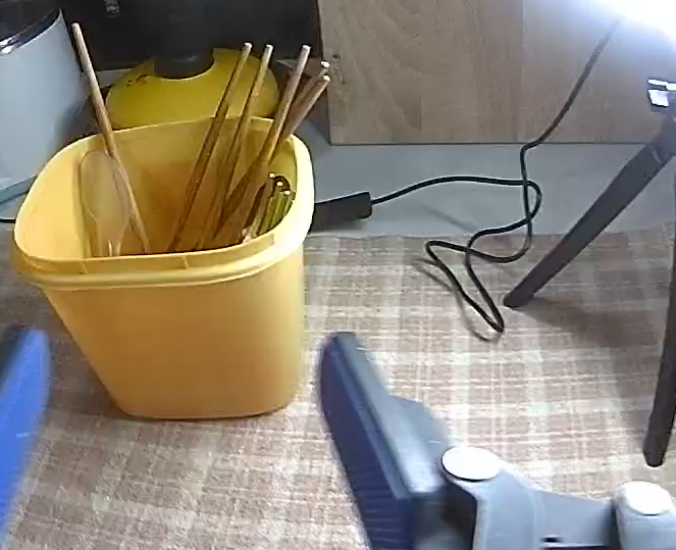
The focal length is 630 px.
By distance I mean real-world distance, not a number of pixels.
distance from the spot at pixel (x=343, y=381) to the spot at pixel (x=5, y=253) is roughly 46.1 cm
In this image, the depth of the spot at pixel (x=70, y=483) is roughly 33.1 cm.
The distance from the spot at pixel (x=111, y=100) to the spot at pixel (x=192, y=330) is 27.7 cm.
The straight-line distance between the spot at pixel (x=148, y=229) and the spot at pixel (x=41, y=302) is 14.0 cm.
